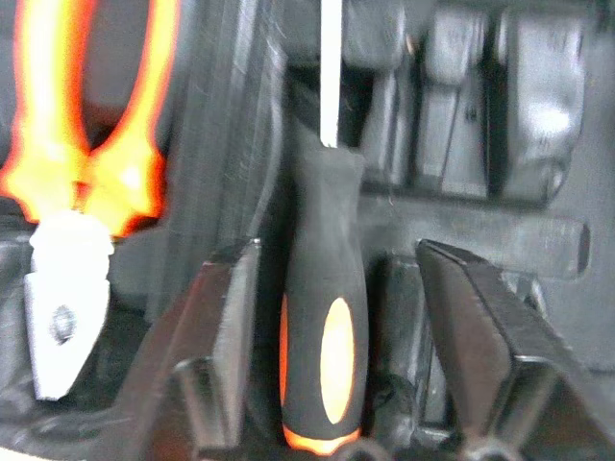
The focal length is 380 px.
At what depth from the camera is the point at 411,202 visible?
0.371ft

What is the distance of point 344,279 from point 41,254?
8.6cm

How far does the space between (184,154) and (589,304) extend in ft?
0.406

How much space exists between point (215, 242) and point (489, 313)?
0.070 m

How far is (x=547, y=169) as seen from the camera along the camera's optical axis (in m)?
0.106

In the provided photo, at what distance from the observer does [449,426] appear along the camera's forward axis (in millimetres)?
96

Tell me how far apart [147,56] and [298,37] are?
46mm

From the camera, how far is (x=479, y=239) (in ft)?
0.354

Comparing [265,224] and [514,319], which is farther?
[265,224]

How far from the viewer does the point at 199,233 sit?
0.341 feet

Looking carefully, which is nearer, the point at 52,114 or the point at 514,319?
the point at 514,319

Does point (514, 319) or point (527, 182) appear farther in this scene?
point (527, 182)

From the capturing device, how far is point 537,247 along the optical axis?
108 millimetres

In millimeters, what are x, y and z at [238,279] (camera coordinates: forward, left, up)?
(112, 19, -14)

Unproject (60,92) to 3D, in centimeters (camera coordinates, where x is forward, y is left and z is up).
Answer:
(11.0, 7.1, 4.1)

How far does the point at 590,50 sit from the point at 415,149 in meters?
0.068

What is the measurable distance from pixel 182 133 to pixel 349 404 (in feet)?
0.281

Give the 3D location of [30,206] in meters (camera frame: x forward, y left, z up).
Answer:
(0.109, 0.079, 0.008)

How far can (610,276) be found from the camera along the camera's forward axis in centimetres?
11.2

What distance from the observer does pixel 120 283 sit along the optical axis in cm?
10.4

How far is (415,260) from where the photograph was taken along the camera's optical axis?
0.105 meters
